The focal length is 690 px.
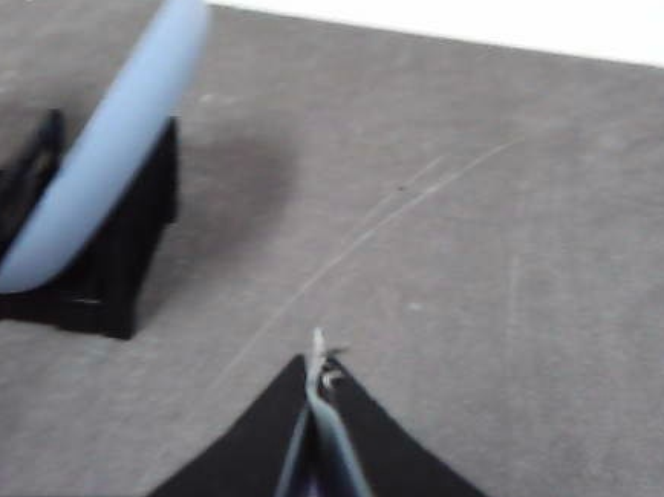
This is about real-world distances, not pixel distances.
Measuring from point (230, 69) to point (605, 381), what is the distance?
42.1cm

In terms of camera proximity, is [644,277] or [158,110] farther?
[644,277]

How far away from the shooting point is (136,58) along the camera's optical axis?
0.938ft

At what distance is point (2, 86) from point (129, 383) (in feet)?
1.092

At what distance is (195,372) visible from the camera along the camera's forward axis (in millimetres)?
379

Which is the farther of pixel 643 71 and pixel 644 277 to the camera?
pixel 643 71

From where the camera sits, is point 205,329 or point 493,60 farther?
point 493,60

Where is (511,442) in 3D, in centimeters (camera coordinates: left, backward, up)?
(-9.6, -37.2, -10.3)

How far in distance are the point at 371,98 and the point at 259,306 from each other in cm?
28.7

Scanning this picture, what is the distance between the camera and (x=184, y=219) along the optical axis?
1.557ft

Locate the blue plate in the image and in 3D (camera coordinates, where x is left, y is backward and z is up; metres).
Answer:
(113, 127), at (0.089, -0.280, 0.049)

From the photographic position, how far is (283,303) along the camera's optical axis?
427mm

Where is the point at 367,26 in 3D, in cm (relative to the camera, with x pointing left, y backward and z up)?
(-3.9, -74.5, 24.1)

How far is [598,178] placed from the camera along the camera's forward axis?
58.3cm

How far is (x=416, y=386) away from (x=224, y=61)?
15.42 inches

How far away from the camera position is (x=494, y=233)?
50.9cm

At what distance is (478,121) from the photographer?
629 millimetres

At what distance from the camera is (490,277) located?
471 mm
